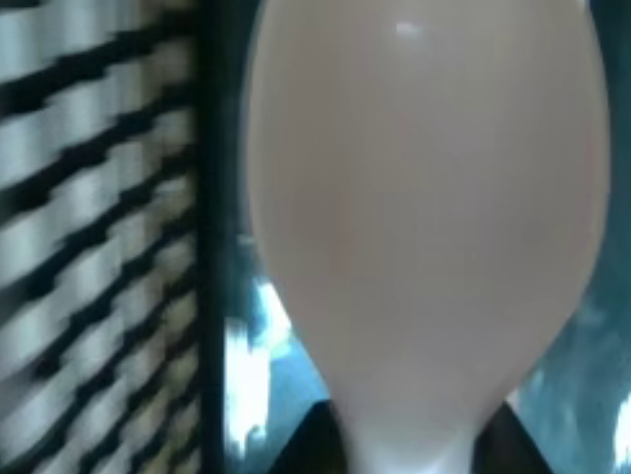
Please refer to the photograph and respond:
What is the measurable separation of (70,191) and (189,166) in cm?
3.8

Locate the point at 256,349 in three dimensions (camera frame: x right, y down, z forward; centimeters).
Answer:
(-1.1, 2.2, 17.4)

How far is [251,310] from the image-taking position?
170mm

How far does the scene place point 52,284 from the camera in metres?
0.112

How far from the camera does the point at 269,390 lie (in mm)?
178

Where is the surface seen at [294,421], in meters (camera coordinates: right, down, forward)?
(-0.004, 0.038, 0.181)

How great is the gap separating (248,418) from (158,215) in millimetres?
61

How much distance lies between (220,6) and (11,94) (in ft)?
0.189

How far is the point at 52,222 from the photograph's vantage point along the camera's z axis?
0.109 metres

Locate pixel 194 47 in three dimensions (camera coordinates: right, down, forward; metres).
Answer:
(-0.020, -0.032, 0.140)

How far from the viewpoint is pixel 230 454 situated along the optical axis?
187mm

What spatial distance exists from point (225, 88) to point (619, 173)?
74 mm

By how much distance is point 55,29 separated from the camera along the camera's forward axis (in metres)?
0.101

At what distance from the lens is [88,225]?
0.118 meters

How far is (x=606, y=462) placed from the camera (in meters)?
0.176

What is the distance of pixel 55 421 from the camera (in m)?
0.118
